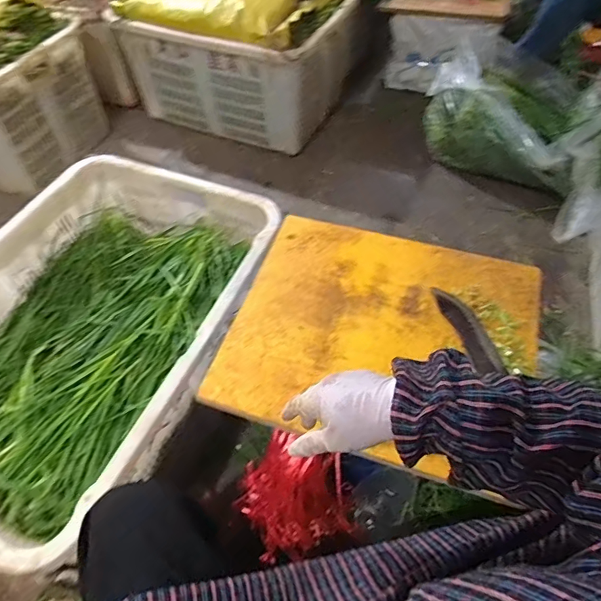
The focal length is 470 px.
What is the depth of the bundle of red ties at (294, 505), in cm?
63.1
